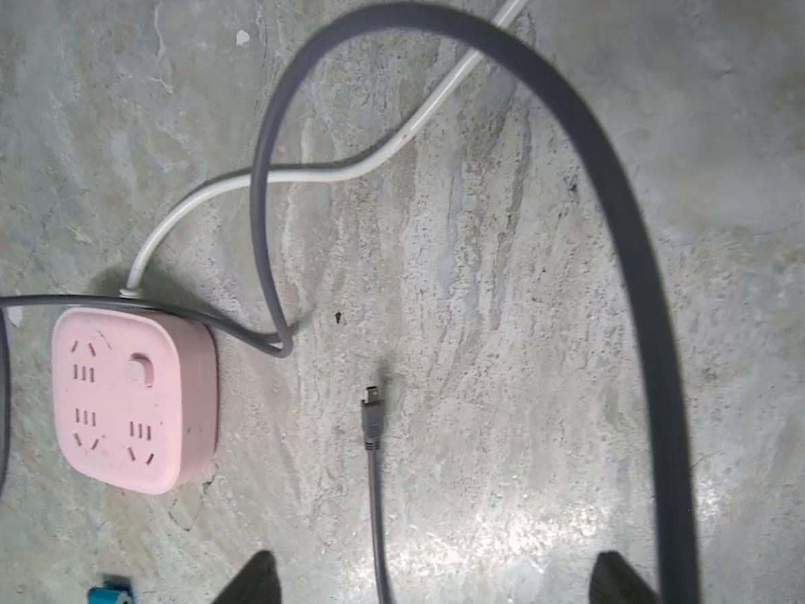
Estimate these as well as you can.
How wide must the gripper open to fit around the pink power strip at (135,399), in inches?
Around 4.1 inches
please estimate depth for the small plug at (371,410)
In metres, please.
Around 0.249 metres
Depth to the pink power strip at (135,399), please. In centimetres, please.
Around 26.2 centimetres
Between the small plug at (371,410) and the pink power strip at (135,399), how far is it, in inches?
Around 5.4 inches
